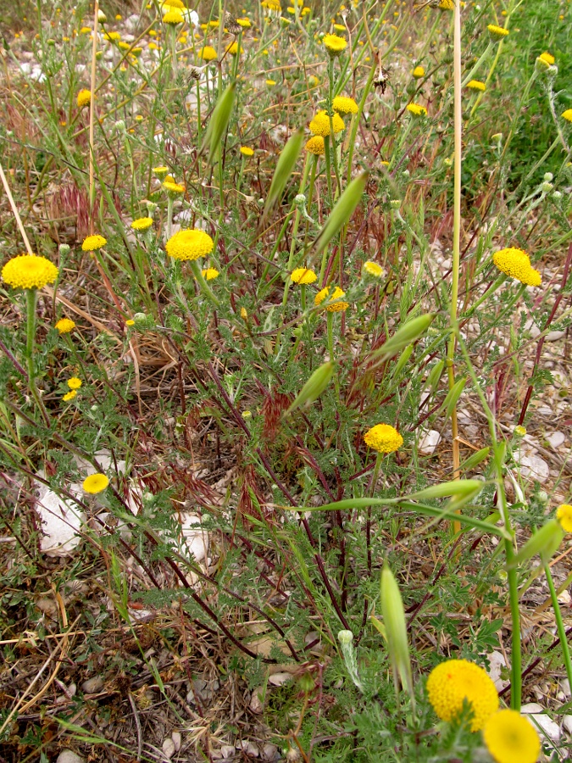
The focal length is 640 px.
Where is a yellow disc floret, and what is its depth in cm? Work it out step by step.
Position in the image: (461, 690)
Endpoints: (430, 674), (496, 710)
Apparent span = √((496 − 430)² + (710 − 674)²) = 75 px
Physical span ≈ 1.5 cm
Depth = focal length × physical span ÷ apparent span = 640 × 1.5 ÷ 75 = 12.8 cm
